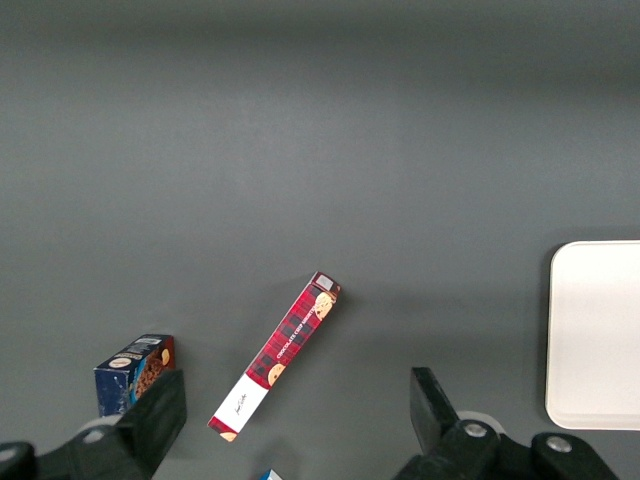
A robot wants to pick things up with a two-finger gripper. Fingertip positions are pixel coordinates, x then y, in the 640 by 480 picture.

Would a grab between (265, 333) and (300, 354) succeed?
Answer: Yes

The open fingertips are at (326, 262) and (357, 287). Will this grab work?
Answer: No

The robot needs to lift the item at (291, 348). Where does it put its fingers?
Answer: [[256, 341], [292, 367]]

